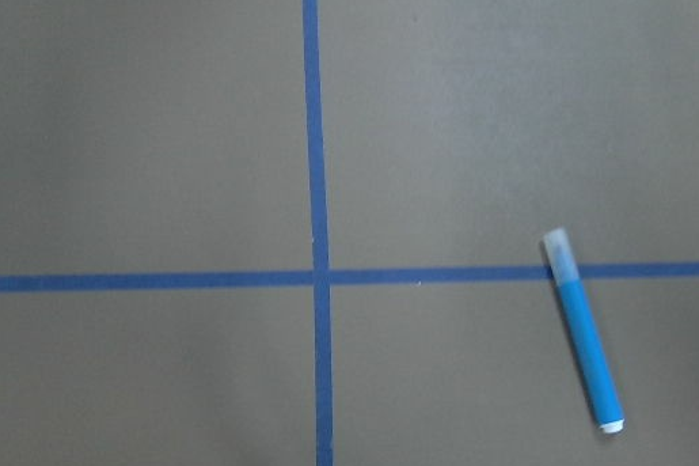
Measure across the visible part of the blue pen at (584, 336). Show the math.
Real size: about 15.2 cm
Edge pixels: (552, 231), (614, 432)
Size in pixels = sqrt((614 - 552)^2 + (432 - 231)^2) = 210 px
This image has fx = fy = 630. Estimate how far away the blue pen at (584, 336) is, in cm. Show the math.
Distance = focal length * real size / size in pixels = 630 * 15.2 / 210 = 45.6 cm
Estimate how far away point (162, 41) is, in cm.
46.3
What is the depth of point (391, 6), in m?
0.50
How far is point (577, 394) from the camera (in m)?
0.45
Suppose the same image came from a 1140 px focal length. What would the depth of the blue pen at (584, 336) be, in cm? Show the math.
Distance = focal length * real size / size in pixels = 1140 * 15.2 / 210 = 82.5 cm
